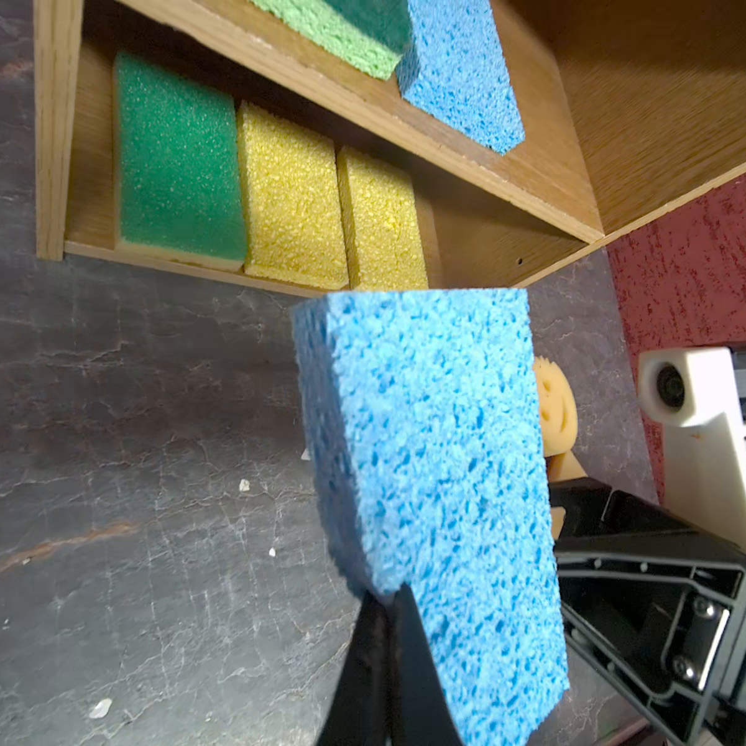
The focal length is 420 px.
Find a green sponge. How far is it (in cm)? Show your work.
Location: (178, 200)
Opposite edges: (179, 76), (181, 261)
Size in the image = sqrt((181 - 179)**2 + (261 - 76)**2) = 185 px
Physical size ~ 11.7 cm
Distance = focal length * physical size / size in the image = 420 * 11.7 / 185 = 26.6 cm
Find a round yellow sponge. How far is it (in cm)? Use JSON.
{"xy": [560, 418], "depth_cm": 45.4}
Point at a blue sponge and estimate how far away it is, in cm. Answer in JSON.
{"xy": [419, 384], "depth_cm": 9.2}
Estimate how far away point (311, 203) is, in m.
0.32
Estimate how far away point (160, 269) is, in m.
0.26
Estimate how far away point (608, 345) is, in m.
0.68
